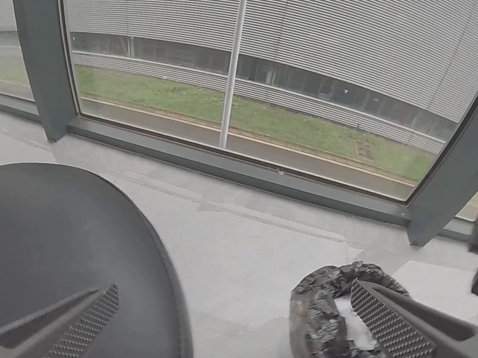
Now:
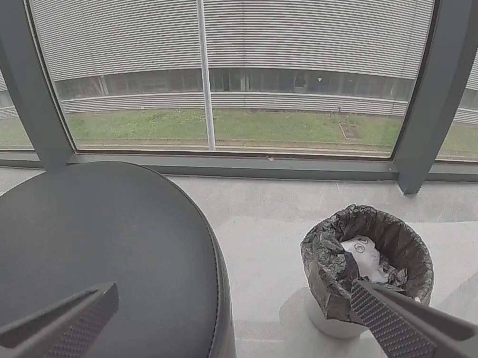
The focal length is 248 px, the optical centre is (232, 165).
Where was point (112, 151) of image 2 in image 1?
[117, 124]
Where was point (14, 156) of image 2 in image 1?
[17, 104]
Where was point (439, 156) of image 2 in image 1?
[459, 213]
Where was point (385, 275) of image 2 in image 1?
[372, 342]
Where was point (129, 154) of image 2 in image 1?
[133, 131]
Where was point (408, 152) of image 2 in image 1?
[427, 201]
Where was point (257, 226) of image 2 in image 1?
[250, 245]
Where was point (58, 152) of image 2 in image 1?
[60, 113]
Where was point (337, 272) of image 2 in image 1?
[325, 341]
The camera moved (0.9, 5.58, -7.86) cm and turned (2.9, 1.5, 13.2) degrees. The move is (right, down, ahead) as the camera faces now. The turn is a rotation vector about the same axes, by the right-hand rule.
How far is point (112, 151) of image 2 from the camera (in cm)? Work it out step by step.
Same point in image 1: (117, 124)
Lens distortion: too large to triangulate
Depth by eye ≈ 100.8 cm
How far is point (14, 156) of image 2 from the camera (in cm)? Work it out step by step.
Same point in image 1: (17, 104)
Lens distortion: too large to triangulate
Depth by eye ≈ 103.4 cm
